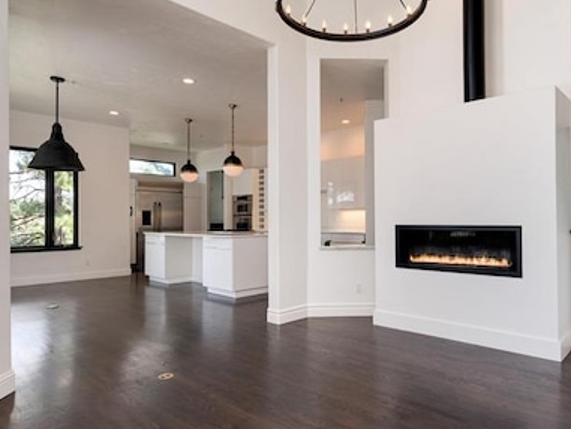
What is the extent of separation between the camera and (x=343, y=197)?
7783 millimetres

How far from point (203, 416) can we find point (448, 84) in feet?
12.8

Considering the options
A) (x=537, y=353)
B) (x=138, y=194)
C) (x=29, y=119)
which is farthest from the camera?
(x=138, y=194)

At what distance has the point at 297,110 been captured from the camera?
4811 millimetres

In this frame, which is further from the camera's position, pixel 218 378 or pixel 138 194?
pixel 138 194

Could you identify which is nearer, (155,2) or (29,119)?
(155,2)

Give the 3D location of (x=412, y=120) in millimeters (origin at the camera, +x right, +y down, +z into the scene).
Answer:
(1339, -969, 4159)

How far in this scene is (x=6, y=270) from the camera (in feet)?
9.80

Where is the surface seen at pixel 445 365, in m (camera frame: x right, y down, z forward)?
(1.30, 1.21, 3.14)

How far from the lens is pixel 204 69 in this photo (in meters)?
5.50

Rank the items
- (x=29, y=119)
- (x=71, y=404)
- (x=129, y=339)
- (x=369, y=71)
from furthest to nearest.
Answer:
(x=29, y=119)
(x=369, y=71)
(x=129, y=339)
(x=71, y=404)

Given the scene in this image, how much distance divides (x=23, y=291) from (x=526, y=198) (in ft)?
24.7

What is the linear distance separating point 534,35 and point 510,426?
3.46 meters

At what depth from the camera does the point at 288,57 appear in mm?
4723

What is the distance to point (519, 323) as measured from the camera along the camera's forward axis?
11.1 feet

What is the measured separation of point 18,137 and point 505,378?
845cm

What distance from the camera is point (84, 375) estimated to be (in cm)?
320

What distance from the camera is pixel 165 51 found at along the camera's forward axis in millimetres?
4930

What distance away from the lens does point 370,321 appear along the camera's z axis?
4.54m

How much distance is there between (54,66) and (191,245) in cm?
362

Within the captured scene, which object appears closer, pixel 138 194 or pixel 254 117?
pixel 254 117

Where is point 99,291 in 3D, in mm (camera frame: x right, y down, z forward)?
(-3010, 1278, 6985)

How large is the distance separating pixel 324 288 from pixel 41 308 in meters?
3.82
